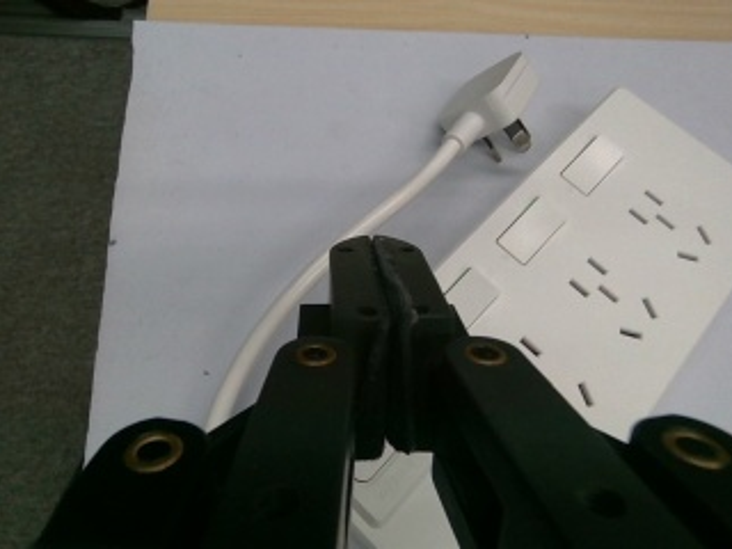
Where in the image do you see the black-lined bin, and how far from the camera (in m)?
No black-lined bin in view, so I can't say.
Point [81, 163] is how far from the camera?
around 0.898 meters
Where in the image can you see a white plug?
[492, 97]
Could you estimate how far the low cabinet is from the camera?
I don't see the low cabinet anywhere in the frame.
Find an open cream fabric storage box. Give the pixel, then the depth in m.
I can't spot any open cream fabric storage box.
